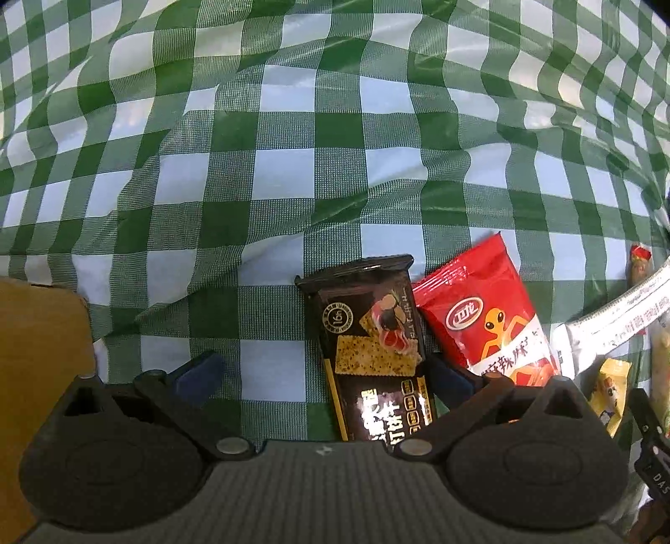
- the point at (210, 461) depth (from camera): 5.6 cm
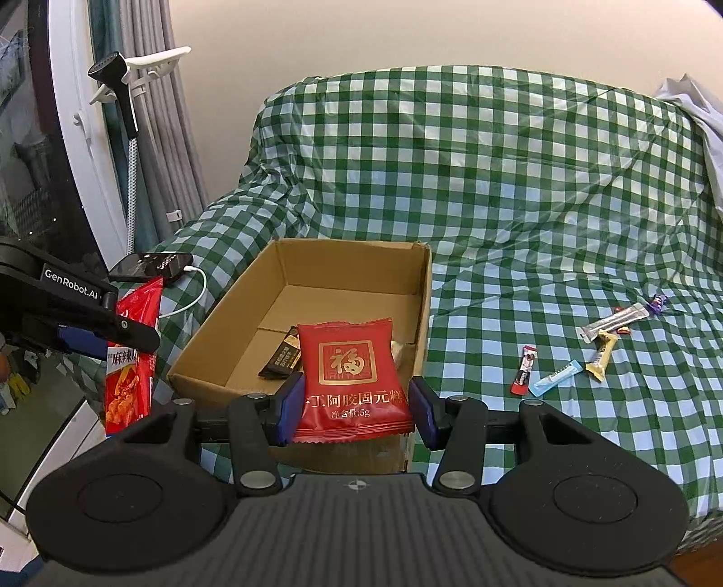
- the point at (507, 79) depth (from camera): 58.5 cm
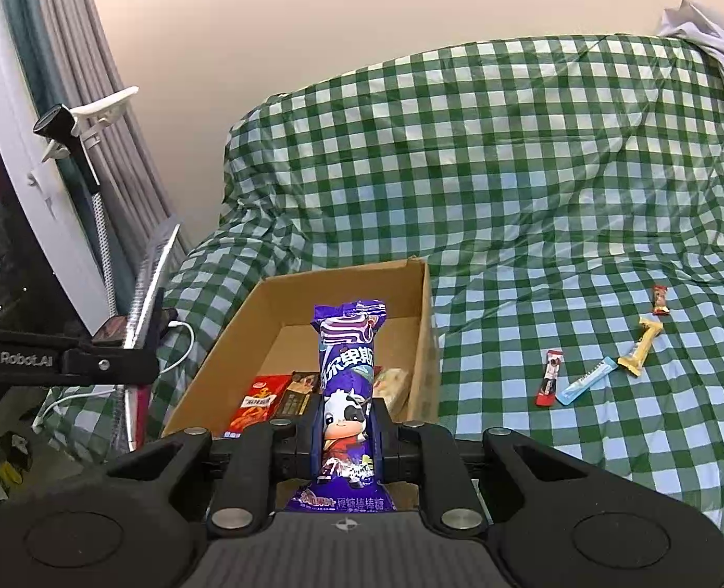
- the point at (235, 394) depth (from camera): 52.1 cm
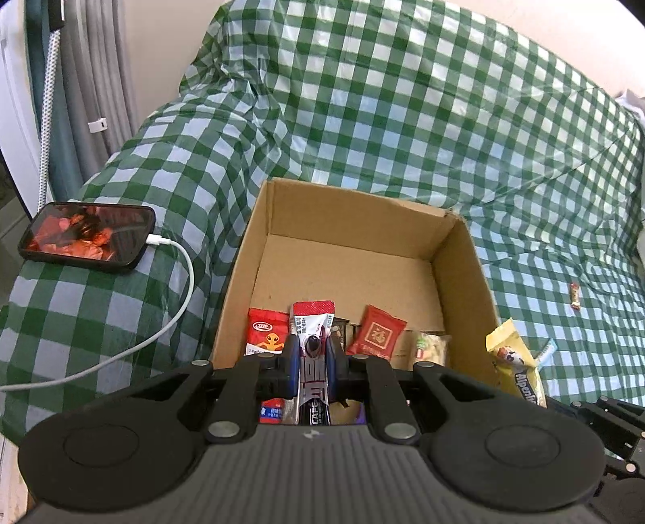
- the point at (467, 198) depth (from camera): 54.7 cm
